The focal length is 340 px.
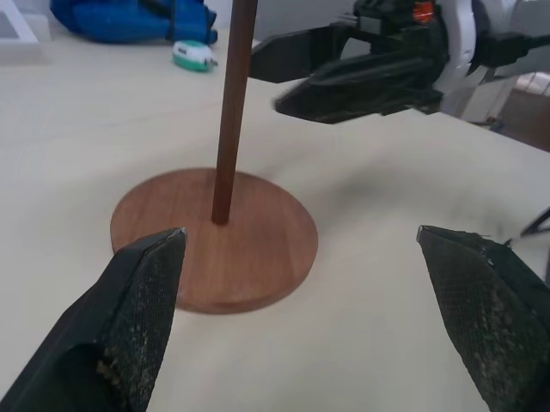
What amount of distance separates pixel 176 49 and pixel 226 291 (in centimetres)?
45.0

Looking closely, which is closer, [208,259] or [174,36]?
[208,259]

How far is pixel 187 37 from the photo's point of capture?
610mm

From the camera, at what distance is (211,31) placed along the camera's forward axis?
63.1 cm

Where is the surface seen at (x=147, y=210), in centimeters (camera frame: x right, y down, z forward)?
(-8.3, 0.2, 22.2)

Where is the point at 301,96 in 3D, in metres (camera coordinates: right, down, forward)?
(0.013, -0.054, 0.163)

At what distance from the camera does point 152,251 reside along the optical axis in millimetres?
78

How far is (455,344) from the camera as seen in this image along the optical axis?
0.275ft

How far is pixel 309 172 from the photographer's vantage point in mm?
324

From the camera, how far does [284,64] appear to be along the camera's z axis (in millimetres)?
222

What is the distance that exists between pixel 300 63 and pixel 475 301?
0.19 m

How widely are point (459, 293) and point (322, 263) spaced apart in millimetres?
146

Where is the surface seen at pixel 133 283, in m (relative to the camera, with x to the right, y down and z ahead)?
(-0.028, 0.015, 0.066)

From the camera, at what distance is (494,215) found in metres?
0.33

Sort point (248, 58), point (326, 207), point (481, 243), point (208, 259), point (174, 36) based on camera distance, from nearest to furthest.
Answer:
1. point (481, 243)
2. point (248, 58)
3. point (208, 259)
4. point (326, 207)
5. point (174, 36)

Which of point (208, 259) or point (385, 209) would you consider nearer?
point (208, 259)

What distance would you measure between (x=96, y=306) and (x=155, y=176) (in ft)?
0.68

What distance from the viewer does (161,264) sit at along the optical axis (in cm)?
8.2

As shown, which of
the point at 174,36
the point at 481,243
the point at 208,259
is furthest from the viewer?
the point at 174,36

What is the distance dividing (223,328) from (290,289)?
4.6 centimetres

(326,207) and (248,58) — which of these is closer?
(248,58)

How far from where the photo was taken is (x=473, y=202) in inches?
13.45
